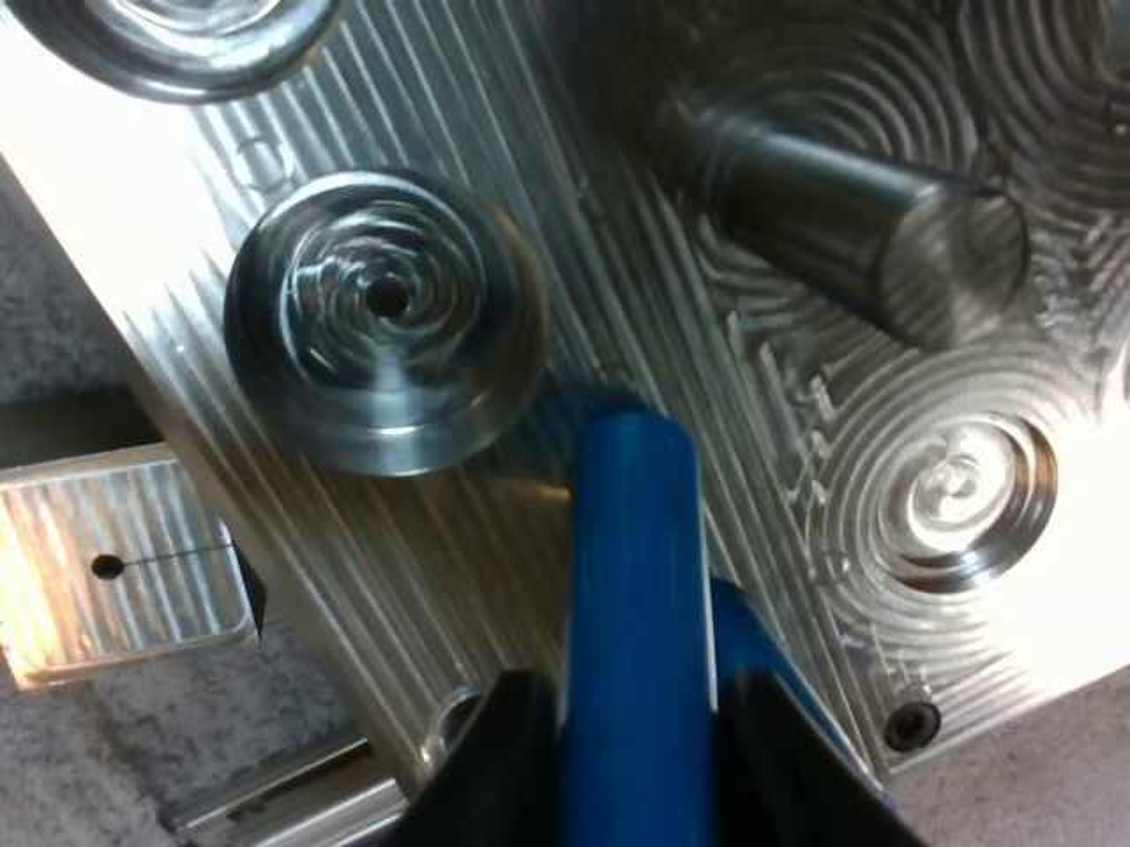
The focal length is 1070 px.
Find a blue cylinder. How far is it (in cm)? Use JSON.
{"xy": [638, 757], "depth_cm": 9.7}
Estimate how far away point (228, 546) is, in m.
0.18
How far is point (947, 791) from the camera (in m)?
0.27
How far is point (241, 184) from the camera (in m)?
0.13
